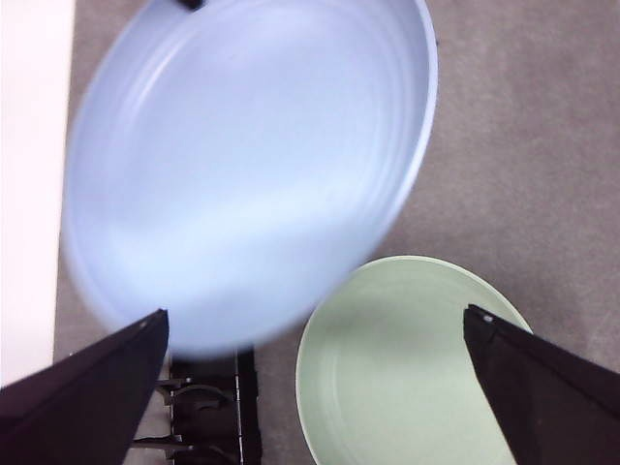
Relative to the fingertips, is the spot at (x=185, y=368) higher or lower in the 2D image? Lower.
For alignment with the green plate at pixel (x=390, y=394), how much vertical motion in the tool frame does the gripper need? 17.2 centimetres down.
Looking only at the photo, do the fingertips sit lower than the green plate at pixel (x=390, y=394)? No.
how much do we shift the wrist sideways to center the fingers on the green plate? 5.9 centimetres right.
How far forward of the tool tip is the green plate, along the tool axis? Around 16.9 centimetres.
